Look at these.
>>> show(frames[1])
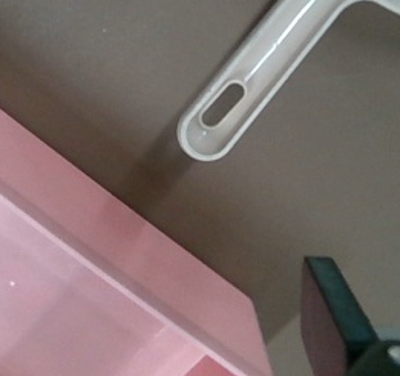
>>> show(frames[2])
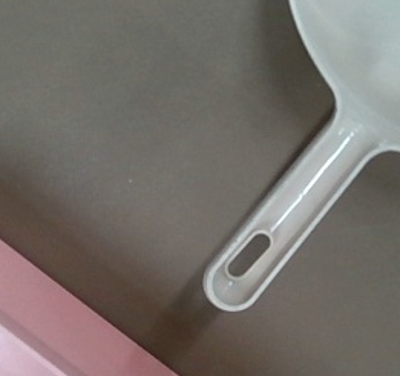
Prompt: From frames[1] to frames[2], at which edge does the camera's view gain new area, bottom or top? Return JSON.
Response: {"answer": "top"}

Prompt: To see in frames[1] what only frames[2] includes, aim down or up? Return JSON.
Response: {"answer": "up"}

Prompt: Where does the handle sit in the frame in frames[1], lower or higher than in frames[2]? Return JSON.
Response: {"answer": "higher"}

